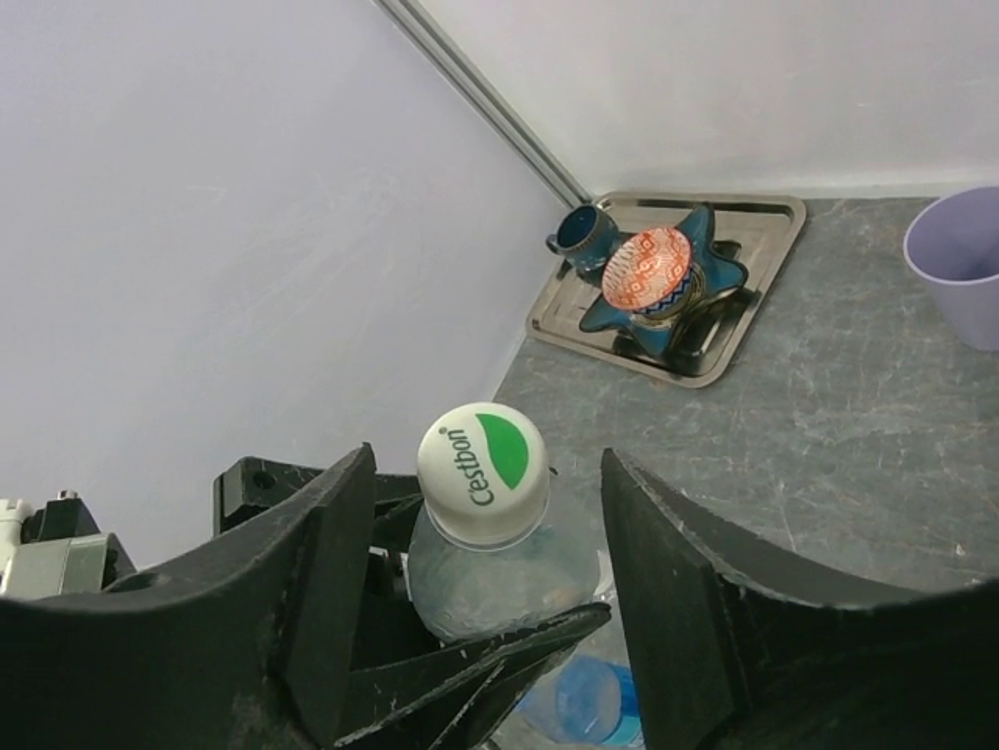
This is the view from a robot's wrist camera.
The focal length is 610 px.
Operator: Moving the small white-and-green plastic cap at pixel (484, 457) and the blue plastic bottle at pixel (584, 703) only sideways so that one eclipses the other as seen from the camera, which does the eclipsing, the small white-and-green plastic cap at pixel (484, 457) or the blue plastic bottle at pixel (584, 703)?
A) the small white-and-green plastic cap
B) the blue plastic bottle
Robot: A
Operator: Suppose you list the objects from nearest to farthest relative to the camera. Is the blue plastic bottle at pixel (584, 703) listed later than the small white-and-green plastic cap at pixel (484, 457)?
A) no
B) yes
Robot: B
